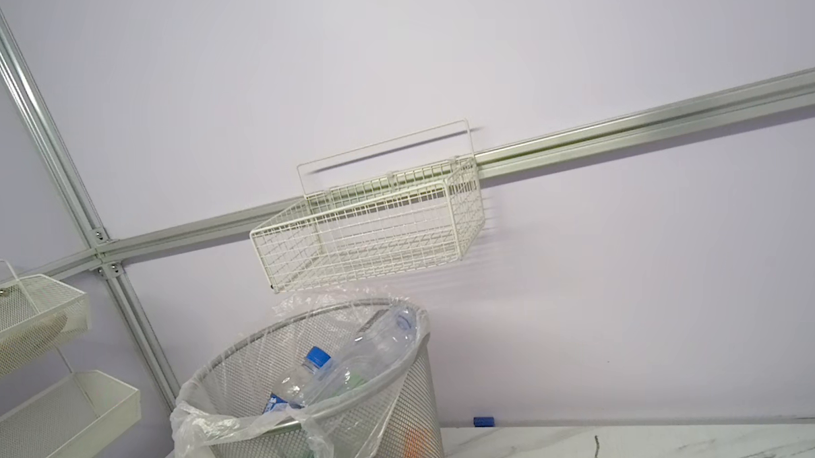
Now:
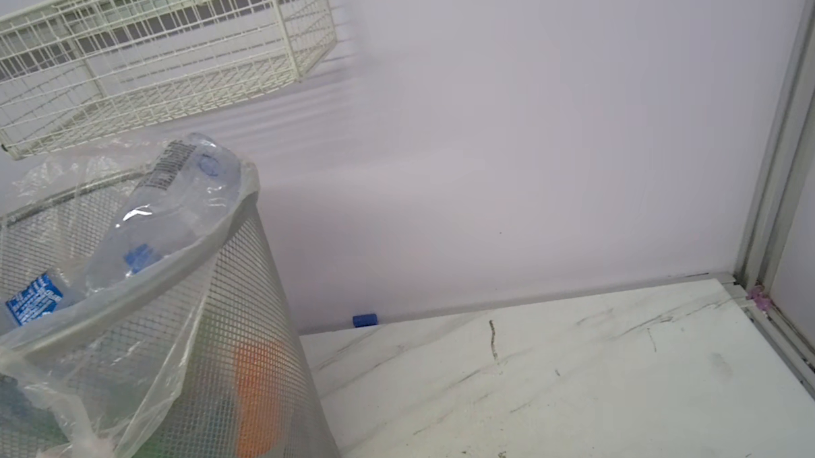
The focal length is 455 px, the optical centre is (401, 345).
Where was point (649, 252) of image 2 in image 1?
[756, 392]
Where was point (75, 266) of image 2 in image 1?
[297, 362]
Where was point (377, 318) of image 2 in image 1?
[495, 422]
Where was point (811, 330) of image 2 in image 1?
out of view
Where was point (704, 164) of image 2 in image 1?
[805, 319]
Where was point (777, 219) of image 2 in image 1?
out of view
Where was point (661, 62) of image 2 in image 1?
[752, 239]
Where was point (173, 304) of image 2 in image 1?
[381, 399]
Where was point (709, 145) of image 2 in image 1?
[808, 305]
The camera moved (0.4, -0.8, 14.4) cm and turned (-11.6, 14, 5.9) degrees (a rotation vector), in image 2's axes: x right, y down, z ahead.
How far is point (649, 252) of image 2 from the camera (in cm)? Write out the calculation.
Match in image 1: (756, 392)
Lens distortion: small
With the camera's turn undone = (756, 392) rotated by (11.6, -14, -5.9) degrees = (603, 272)
Shift in x = 603 − 649 = -46 px
Pixels from centre = 603 − 401 = 202 px
Depth = (focal length × move right − pixels from centre × move ahead) / shift = (455 × 0.4 − 202 × 14.4) / (-46) = (182 − 2908.8) / (-46) = -2726.8 / (-46) = 59.3 cm
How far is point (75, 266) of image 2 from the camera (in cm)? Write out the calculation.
Match in image 1: (297, 362)
Lens distortion: small
With the camera's turn undone = (297, 362) rotated by (11.6, -14, -5.9) degrees = (166, 284)
Shift in x = 166 − 75 = 91 px
Pixels from centre = 166 − 401 = -235 px
Depth = (focal length × move right − pixels from centre × move ahead) / shift = (455 × 0.4 − (-235) × 14.4) / 91 = (182 − (-3384)) / 91 = 3566 / 91 = 39.2 cm
